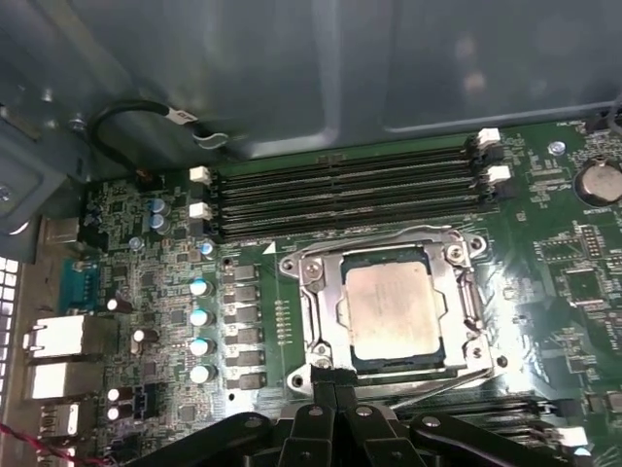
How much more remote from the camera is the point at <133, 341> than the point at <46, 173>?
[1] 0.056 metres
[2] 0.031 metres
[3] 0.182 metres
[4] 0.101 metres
[2]
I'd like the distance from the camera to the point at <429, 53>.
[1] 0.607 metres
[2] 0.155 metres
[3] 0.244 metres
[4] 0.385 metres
[2]
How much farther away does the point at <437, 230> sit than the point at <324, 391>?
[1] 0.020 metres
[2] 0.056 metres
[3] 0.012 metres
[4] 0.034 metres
[2]
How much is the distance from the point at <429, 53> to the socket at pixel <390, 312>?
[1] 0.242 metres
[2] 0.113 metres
[2]
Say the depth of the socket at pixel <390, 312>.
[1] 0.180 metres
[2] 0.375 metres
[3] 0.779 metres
[1]
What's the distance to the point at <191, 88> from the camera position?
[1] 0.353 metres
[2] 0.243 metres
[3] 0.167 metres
[3]
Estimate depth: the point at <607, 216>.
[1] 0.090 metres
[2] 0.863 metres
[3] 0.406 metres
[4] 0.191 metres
[4]
